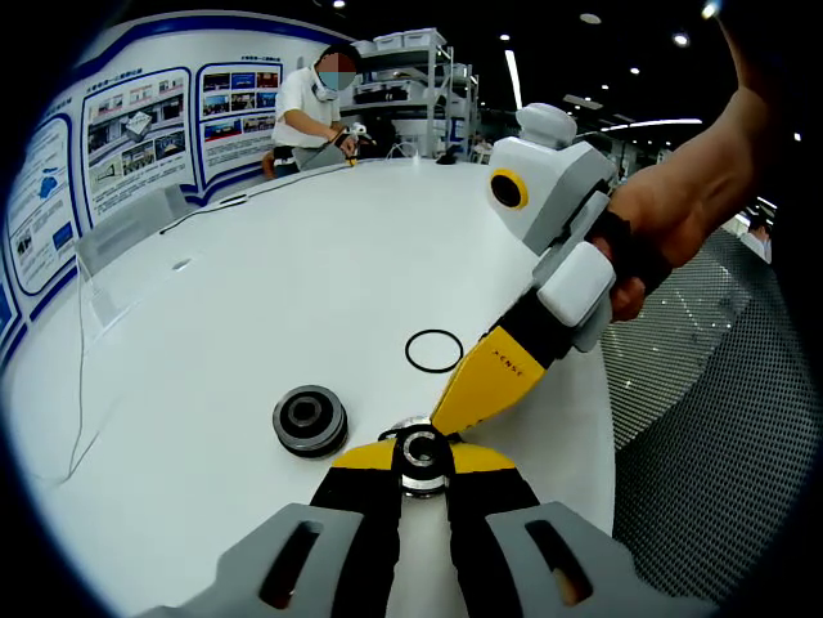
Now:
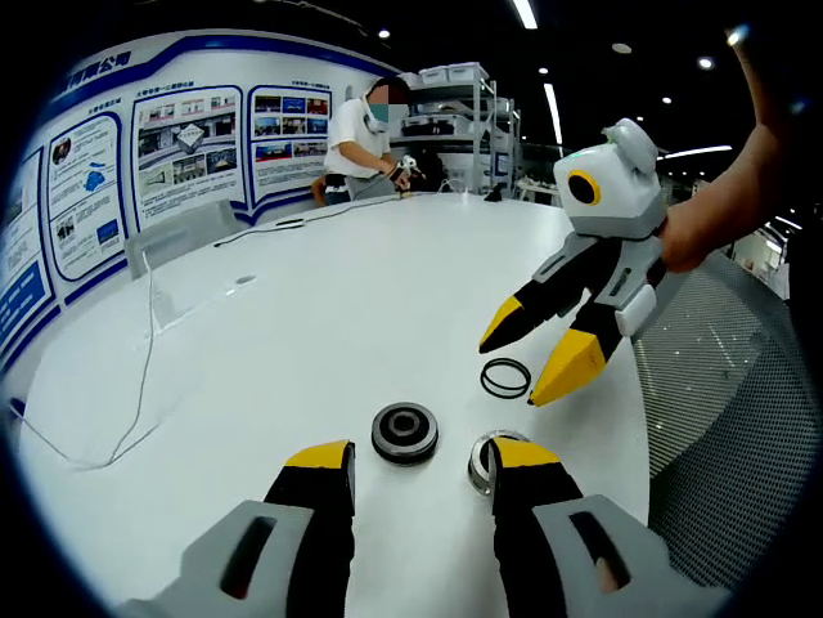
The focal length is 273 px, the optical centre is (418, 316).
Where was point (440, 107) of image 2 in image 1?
[395, 74]
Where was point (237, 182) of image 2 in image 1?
[186, 164]
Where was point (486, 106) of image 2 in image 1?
[442, 71]
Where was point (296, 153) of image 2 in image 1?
[245, 129]
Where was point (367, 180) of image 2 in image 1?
[315, 150]
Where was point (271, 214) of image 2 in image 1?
[221, 193]
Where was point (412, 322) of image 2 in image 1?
[335, 292]
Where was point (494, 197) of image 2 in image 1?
[447, 160]
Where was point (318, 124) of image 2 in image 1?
[267, 97]
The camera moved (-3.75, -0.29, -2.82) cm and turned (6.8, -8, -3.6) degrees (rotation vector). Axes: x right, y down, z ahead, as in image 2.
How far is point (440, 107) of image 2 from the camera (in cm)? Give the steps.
Match in image 1: (395, 74)
Lens distortion: too large to triangulate
Estimated depth ≈ 300.1 cm
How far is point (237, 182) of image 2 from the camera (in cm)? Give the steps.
Match in image 1: (186, 164)
Lens distortion: too large to triangulate
Estimated depth ≈ 161.5 cm
